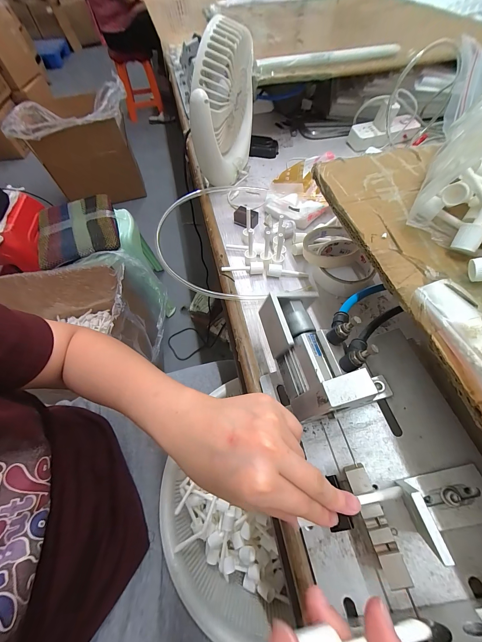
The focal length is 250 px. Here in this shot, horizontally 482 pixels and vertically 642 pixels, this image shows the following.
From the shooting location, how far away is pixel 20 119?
4.205ft

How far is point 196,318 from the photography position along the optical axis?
113.8 cm

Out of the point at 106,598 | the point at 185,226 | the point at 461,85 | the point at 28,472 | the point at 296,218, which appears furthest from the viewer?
the point at 185,226

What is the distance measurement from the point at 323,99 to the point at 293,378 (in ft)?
2.757

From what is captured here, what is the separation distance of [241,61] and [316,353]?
0.452 m

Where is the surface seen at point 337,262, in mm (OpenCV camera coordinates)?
(135, -83, 342)

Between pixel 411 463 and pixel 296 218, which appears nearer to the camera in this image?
pixel 411 463

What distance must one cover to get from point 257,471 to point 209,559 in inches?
15.46

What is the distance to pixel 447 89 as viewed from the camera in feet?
1.676

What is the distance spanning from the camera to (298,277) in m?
0.382

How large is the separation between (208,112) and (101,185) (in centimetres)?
151.7

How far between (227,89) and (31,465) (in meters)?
0.541

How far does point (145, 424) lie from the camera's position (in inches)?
7.90

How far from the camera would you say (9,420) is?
20.9 cm

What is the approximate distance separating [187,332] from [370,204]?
3.310 feet

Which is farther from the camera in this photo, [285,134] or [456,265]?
[285,134]

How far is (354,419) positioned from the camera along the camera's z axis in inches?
9.41

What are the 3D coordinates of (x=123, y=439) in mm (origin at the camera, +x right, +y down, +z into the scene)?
(-180, 182, 387)

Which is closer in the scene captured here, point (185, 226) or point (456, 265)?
point (456, 265)

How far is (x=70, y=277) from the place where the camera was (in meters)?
0.771

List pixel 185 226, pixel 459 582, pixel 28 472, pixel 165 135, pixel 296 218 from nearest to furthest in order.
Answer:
pixel 459 582 < pixel 28 472 < pixel 296 218 < pixel 185 226 < pixel 165 135

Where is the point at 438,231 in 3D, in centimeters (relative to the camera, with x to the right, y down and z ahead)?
(17.6, -8.0, 21.5)

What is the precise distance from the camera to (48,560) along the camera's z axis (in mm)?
230
